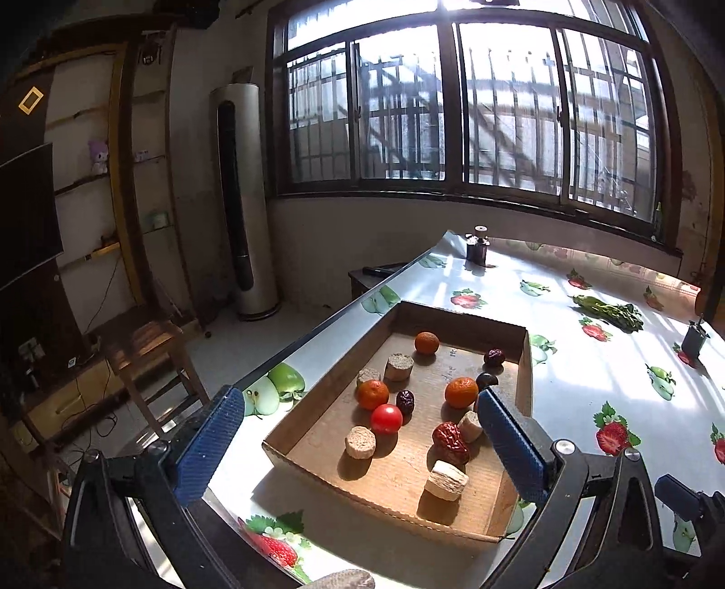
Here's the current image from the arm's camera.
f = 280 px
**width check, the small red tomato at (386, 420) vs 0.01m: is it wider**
Yes.

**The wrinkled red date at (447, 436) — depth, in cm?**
21.3cm.

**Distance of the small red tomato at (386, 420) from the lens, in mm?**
236mm.

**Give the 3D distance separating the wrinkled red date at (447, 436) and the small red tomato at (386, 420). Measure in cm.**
5.7cm.

